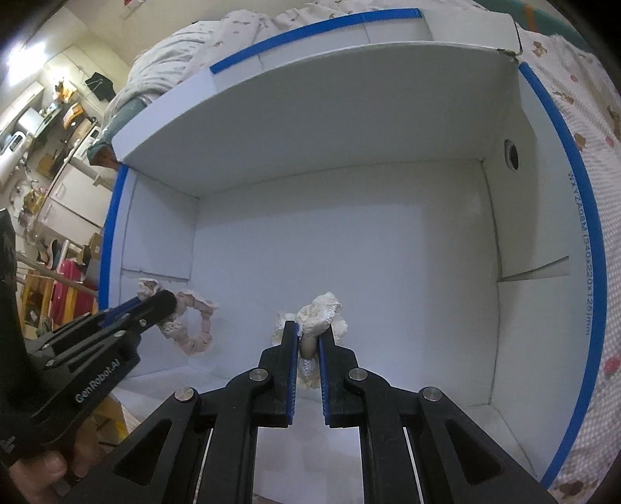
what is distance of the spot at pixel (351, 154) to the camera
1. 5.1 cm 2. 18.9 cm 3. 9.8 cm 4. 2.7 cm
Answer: 2
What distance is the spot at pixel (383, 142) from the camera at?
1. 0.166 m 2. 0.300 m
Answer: 1
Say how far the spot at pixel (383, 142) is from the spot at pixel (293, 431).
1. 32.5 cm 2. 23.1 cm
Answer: 2
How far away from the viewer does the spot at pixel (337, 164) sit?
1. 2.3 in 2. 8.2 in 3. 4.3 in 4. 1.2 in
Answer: 2
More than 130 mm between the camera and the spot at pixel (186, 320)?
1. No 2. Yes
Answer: 2
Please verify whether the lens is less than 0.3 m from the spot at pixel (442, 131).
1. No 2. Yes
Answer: 2
